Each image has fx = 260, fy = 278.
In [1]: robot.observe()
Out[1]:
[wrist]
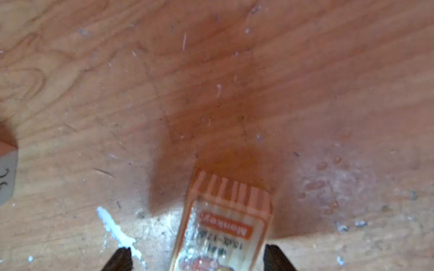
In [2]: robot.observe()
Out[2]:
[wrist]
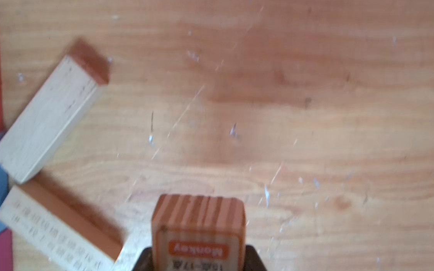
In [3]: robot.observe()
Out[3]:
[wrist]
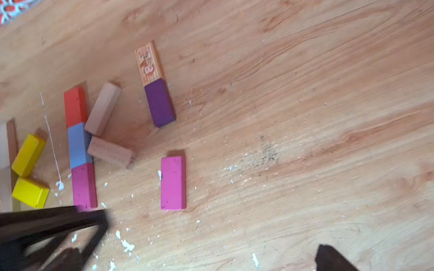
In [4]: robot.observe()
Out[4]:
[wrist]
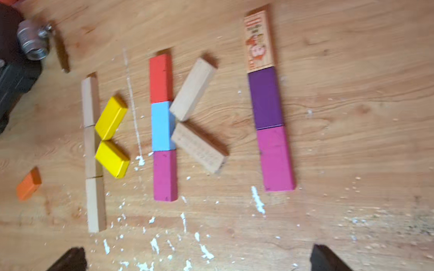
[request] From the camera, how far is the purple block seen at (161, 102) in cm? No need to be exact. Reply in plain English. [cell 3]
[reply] I'd estimate 36 cm.
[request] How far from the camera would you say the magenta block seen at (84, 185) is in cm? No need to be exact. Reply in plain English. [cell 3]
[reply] About 36 cm from the camera.
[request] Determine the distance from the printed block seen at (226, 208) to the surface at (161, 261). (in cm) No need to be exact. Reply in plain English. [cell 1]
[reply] Roughly 5 cm.
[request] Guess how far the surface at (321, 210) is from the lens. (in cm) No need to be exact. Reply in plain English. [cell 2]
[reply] Close to 17 cm.
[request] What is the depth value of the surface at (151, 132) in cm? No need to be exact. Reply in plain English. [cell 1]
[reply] Roughly 10 cm.
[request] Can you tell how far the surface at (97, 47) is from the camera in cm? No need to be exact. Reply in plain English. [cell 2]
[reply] 15 cm from the camera.
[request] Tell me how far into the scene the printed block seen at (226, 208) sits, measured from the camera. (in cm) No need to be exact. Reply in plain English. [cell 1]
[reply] Approximately 9 cm.
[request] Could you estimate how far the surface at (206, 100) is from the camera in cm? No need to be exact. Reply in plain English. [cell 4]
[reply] Somewhere near 33 cm.
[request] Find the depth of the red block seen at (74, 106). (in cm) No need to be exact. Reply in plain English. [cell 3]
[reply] Somewhere near 40 cm.
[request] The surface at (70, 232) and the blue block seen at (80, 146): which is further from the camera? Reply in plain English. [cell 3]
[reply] The blue block seen at (80, 146), by depth.
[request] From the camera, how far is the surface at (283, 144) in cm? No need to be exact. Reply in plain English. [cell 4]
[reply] 27 cm or so.
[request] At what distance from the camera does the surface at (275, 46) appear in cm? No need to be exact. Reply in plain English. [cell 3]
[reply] The depth is 34 cm.
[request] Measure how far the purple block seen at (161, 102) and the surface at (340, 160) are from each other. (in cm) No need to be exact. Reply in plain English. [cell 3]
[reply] I get 23 cm.
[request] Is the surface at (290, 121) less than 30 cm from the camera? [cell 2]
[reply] yes
